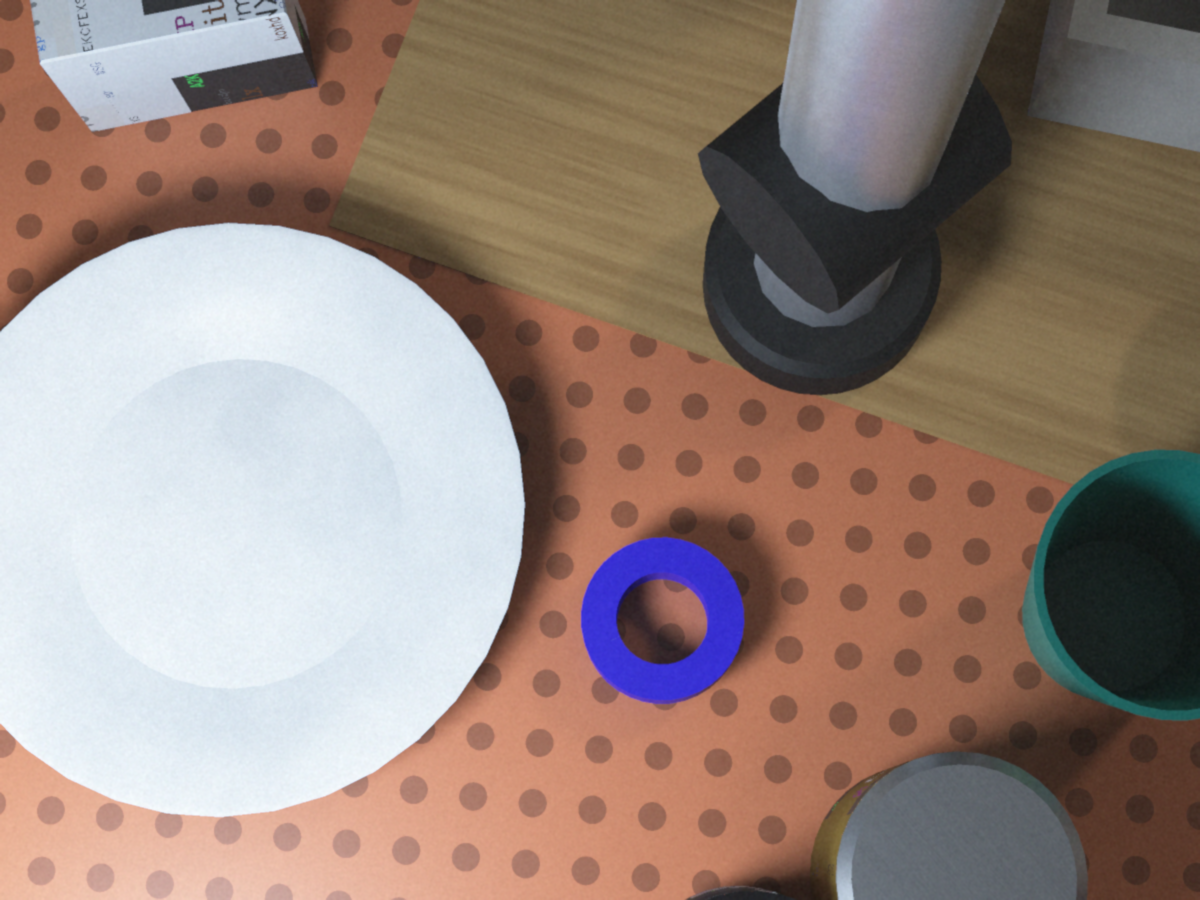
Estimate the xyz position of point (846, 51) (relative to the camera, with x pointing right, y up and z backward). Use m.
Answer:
(0.058, 0.093, -0.491)

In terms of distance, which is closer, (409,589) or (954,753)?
(954,753)

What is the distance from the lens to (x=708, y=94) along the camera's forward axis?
77.7cm

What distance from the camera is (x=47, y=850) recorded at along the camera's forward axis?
0.731 meters

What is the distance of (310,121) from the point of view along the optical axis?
0.780m

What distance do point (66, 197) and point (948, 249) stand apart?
325 mm

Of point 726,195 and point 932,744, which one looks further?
point 932,744

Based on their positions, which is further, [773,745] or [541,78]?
[541,78]

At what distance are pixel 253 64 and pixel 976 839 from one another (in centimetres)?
36.9

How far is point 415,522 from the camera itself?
74.4cm

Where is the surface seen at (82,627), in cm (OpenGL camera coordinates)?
(-18.2, -6.3, -73.9)

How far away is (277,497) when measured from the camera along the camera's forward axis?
0.749 meters

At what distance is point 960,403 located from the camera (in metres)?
0.753

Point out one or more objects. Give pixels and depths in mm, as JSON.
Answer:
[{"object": "cup", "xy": [1123, 586], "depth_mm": 736}]

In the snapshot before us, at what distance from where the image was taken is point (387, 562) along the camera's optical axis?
743mm

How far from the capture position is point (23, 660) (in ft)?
2.385

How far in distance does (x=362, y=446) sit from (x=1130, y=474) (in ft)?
0.878

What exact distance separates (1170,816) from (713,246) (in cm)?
25.3
